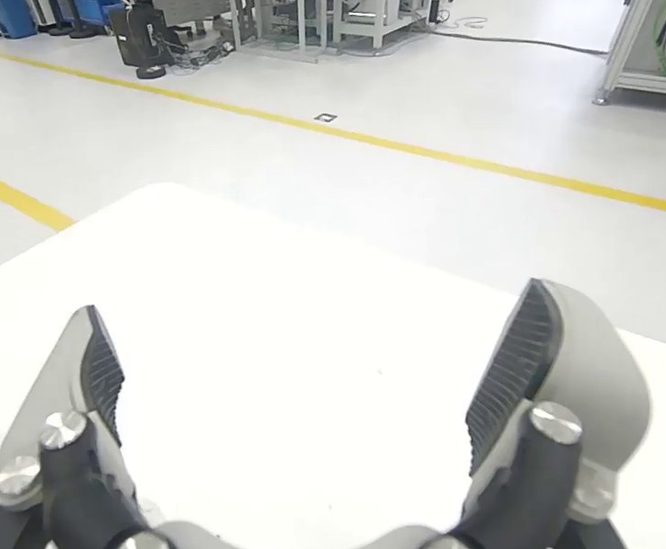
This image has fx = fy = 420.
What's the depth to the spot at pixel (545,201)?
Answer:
2.009m
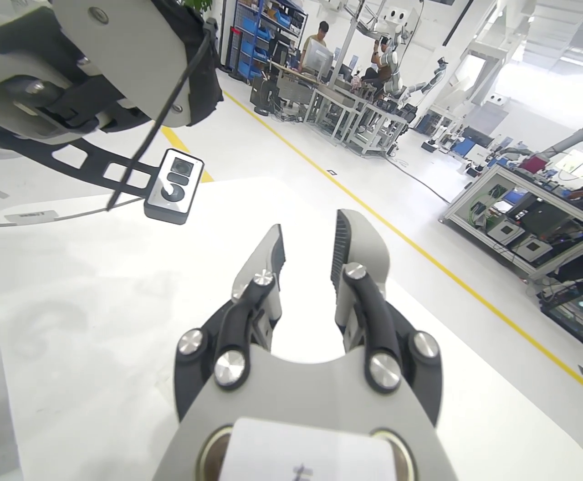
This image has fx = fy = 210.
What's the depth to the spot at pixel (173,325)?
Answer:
0.298m
